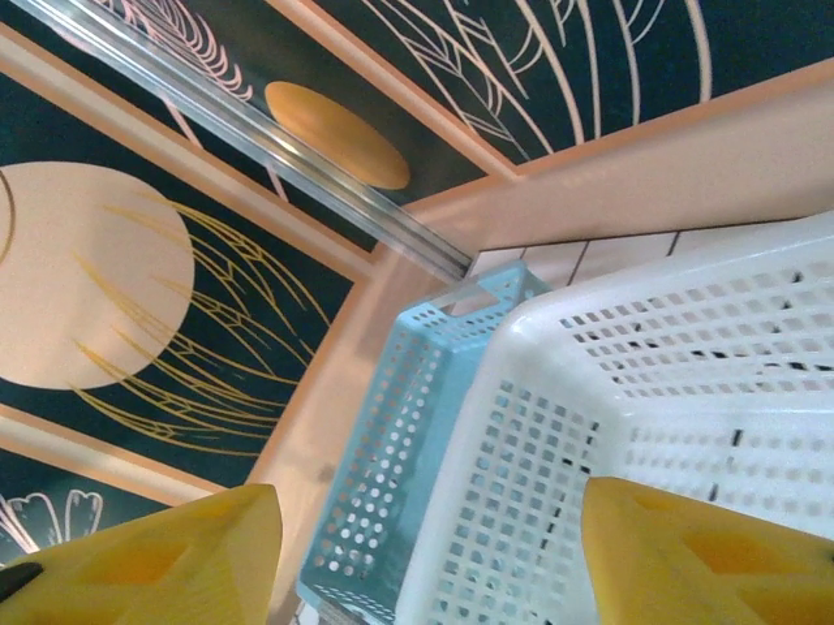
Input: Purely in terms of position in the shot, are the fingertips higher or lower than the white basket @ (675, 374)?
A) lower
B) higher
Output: A
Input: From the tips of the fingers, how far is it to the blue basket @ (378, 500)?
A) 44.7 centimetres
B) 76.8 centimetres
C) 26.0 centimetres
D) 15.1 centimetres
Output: A
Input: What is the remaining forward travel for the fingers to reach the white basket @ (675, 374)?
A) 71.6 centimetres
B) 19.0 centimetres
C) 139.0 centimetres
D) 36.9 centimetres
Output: B
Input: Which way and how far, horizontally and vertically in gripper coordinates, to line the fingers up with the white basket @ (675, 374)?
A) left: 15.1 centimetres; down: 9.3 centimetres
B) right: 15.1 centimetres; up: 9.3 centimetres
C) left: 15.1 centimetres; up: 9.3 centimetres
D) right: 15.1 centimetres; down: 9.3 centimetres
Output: D
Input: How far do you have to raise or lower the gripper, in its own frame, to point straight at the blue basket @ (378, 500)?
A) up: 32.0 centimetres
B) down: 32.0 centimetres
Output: B
